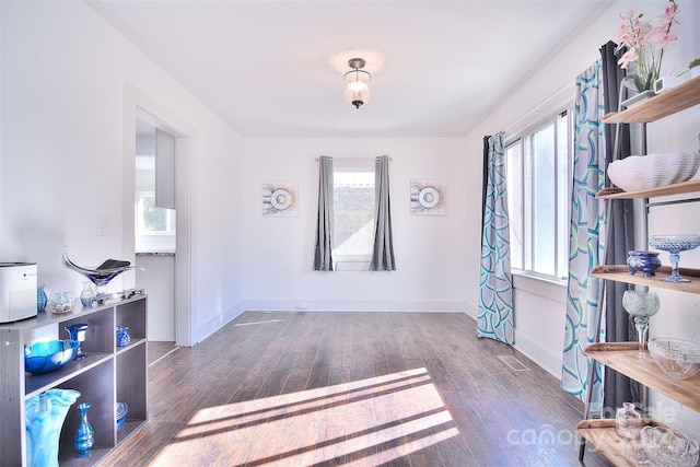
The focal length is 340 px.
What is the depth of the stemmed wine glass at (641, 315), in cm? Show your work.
Opposite edges: (626, 290), (648, 359)
True size ≈ 33.1 cm
Size in the image = √((648 − 626)² + (359 − 290)²) = 72 px
Depth = focal length × true size ÷ size in the image = 340 × 33.1 ÷ 72 = 156.3 cm
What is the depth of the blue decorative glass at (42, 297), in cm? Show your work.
Opposite edges: (42, 285), (42, 312)
True size ≈ 12.4 cm
Size in the image = 312 − 285 = 27 px
Depth = focal length × true size ÷ size in the image = 340 × 12.4 ÷ 27 = 156.1 cm
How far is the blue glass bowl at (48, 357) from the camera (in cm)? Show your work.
Opposite edges: (24, 359), (77, 353)
True size ≈ 24.1 cm
Size in the image = √((77 − 24)² + (359 − 353)²) = 53 px
Depth = focal length × true size ÷ size in the image = 340 × 24.1 ÷ 53 = 154.6 cm
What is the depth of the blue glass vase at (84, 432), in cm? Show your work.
Opposite edges: (84, 402), (84, 456)
True size ≈ 27.2 cm
Size in the image = 456 − 402 = 54 px
Depth = focal length × true size ÷ size in the image = 340 × 27.2 ÷ 54 = 171.3 cm
